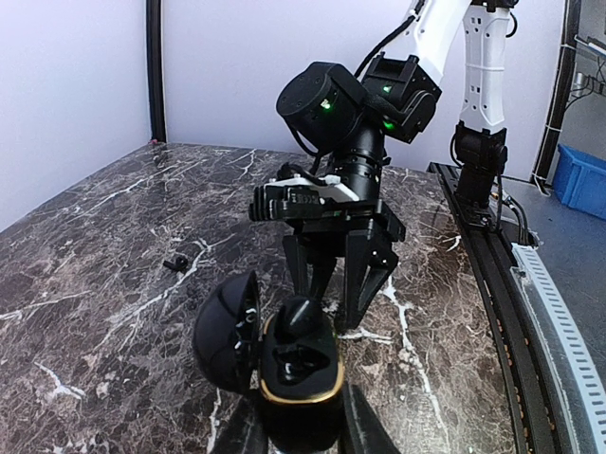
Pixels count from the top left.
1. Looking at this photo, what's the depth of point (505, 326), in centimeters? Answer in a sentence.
From where the picture was taken, point (505, 326) is about 28.8 cm away.
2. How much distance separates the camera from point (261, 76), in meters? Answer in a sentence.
In camera coordinates, point (261, 76) has a depth of 0.717 m.
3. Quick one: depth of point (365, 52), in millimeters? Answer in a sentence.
Point (365, 52) is at a depth of 640 mm.
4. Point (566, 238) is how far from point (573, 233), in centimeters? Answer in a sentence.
The 3D distance between point (573, 233) and point (566, 238) comes to 4.5 cm.
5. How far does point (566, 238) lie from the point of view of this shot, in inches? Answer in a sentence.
Point (566, 238) has a depth from the camera of 17.7 in.
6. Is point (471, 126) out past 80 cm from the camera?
no
